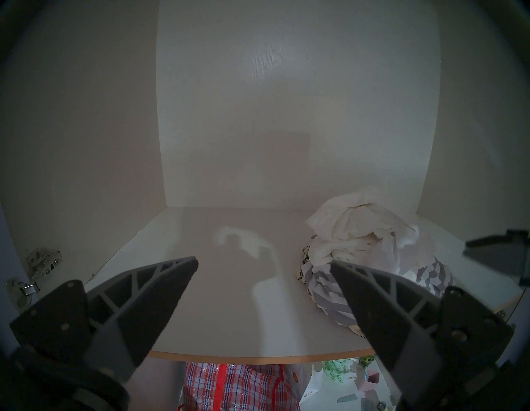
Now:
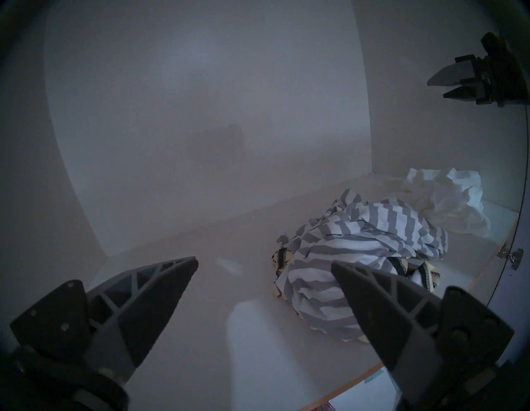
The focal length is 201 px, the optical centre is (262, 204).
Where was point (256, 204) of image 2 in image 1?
[301, 206]
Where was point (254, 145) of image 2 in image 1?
[316, 155]
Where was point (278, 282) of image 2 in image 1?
[303, 267]
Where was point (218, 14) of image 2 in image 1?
[320, 34]
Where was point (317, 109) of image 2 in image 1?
[382, 140]
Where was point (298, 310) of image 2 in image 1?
[311, 291]
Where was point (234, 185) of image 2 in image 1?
[288, 183]
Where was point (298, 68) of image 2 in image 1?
[376, 99]
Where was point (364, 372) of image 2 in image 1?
[344, 352]
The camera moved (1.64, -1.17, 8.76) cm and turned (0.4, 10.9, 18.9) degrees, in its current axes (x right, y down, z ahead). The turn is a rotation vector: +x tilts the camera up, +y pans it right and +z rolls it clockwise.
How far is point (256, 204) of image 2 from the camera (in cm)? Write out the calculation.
In image 1: (301, 206)
Lens distortion: small
Corrected for the turn = (301, 206) rotated by (-0.4, -10.9, -18.9) degrees = (262, 201)
Disparity in x = 262 − 256 = 6 px, too small to triangulate
Depth by eye ≈ 63.5 cm
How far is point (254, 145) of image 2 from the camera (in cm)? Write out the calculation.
In image 1: (316, 155)
Lens distortion: small
Corrected for the turn = (316, 155) rotated by (-0.4, -10.9, -18.9) degrees = (259, 149)
Disparity in x = 259 − 254 = 5 px, too small to triangulate
Depth by eye ≈ 58.1 cm
